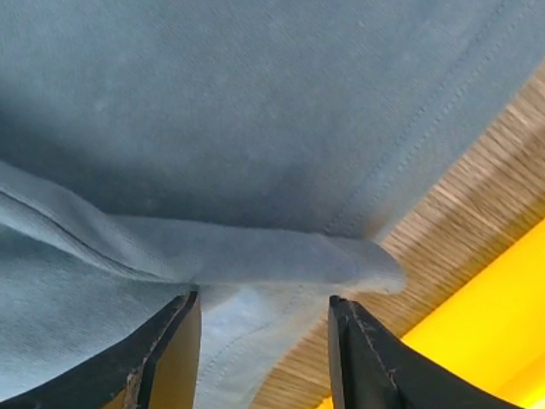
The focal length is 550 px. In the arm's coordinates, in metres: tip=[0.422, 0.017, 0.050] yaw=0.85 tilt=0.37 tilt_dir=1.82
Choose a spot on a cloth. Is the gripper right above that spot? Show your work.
Cloth: pixel (98, 112)
Going straight down, the gripper lands at: (259, 288)
Gap right in the image ≈ -0.038 m
Gap up in the image ≈ 0.046 m
Image right, in the arm's axes = (cos(yaw), sin(yaw)) = (cos(0.85), sin(0.85)) = (0.660, 0.751)
Image up, in the arm's axes = (-sin(yaw), cos(yaw)) = (-0.751, 0.660)
Move = gap right * image right + gap up * image up = -0.038 * (0.660, 0.751) + 0.046 * (-0.751, 0.660) = (-0.060, 0.002) m
New position = tip + move = (0.422, 0.017) + (-0.060, 0.002) = (0.362, 0.019) m
Length of the move = sqrt((-0.060)^2 + 0.002^2) = 0.060 m
Lined up (within 0.02 m)? 0.060 >= 0.02, so no
